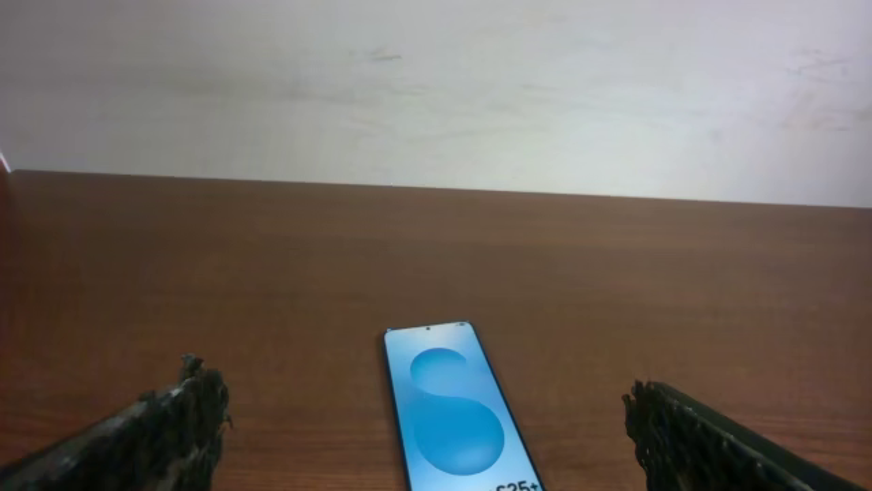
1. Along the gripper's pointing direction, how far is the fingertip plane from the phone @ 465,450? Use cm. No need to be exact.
Approximately 11 centimeters.
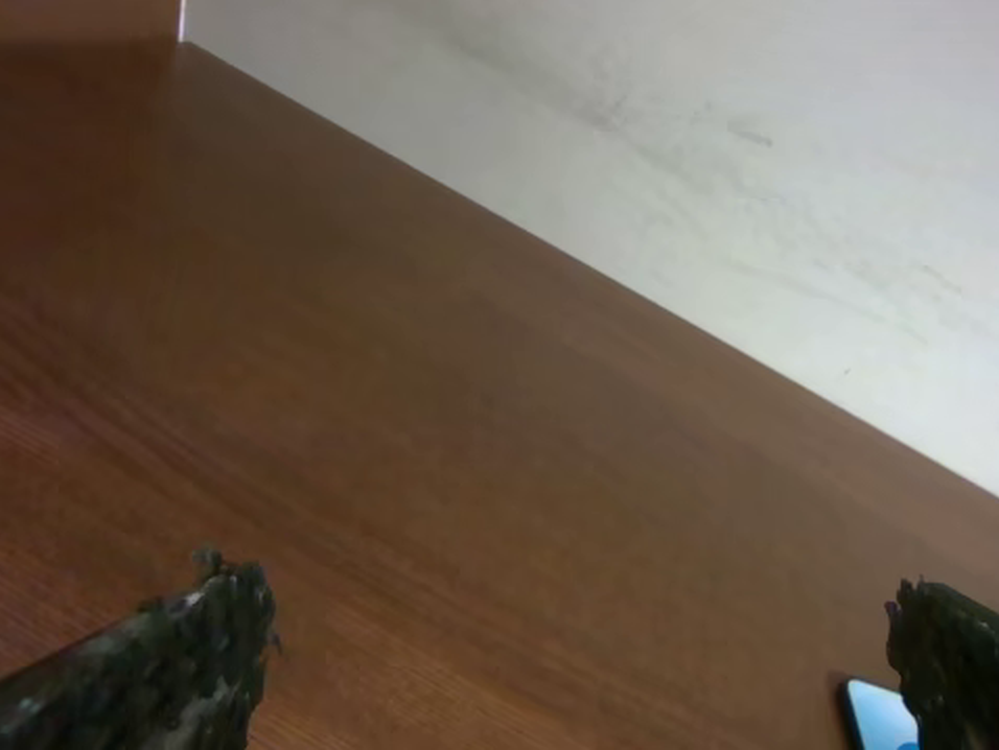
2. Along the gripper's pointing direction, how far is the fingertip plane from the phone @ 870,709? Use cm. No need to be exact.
Approximately 16 centimeters.
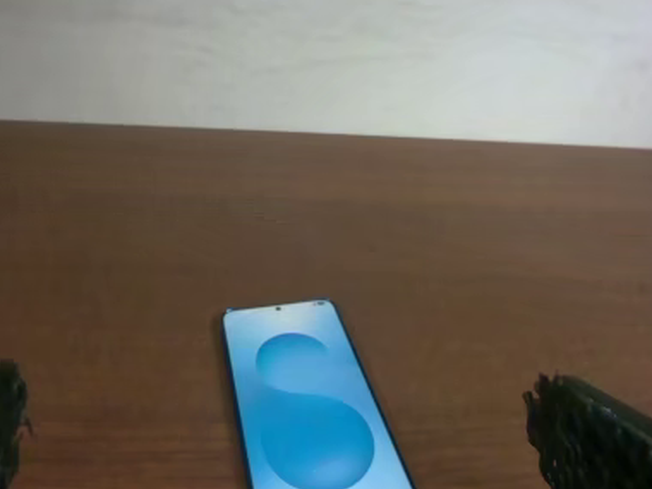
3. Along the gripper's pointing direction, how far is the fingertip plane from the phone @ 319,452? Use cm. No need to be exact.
Approximately 12 centimeters.
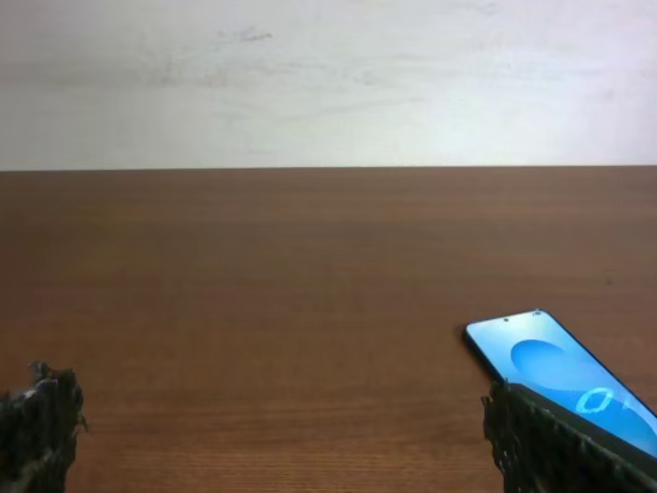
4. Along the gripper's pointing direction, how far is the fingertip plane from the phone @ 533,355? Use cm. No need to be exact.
Approximately 18 centimeters.
